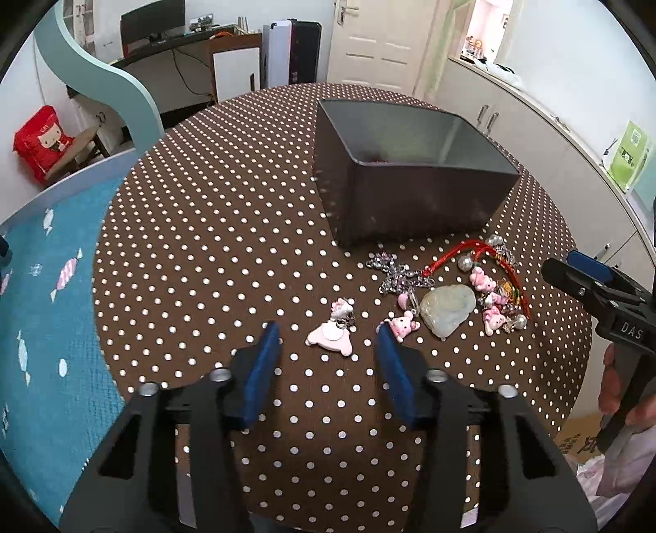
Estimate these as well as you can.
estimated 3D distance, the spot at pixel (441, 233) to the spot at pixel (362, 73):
2157mm.
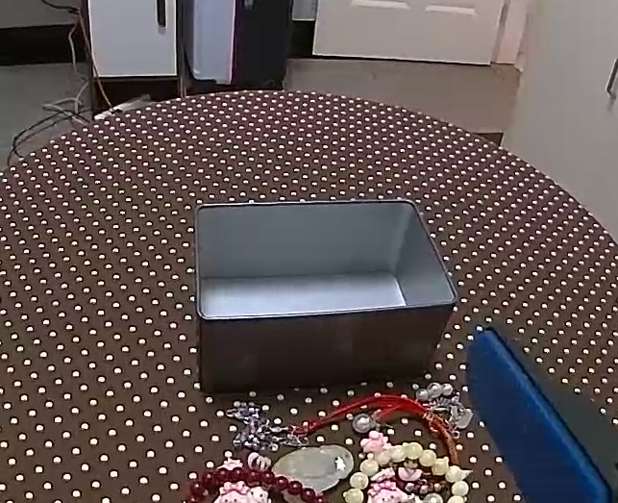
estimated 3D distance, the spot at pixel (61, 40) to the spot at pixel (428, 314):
2257mm.
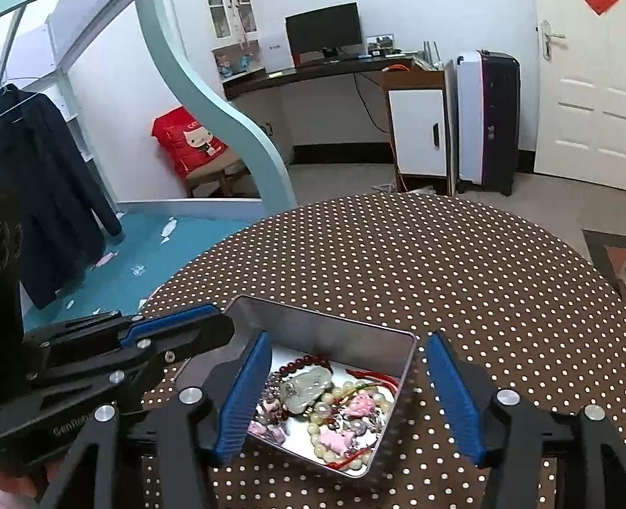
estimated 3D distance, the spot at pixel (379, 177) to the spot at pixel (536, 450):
2106mm.
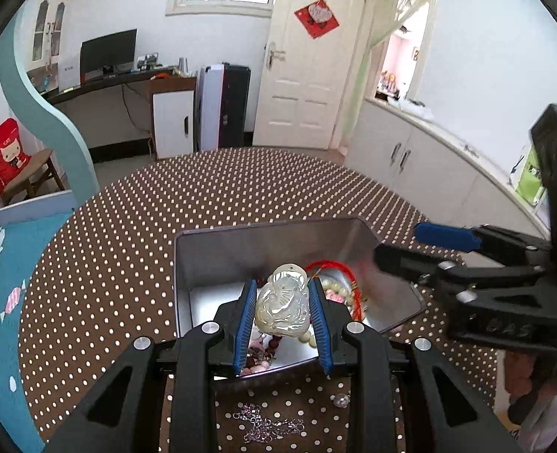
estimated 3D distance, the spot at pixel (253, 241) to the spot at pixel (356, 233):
86mm.
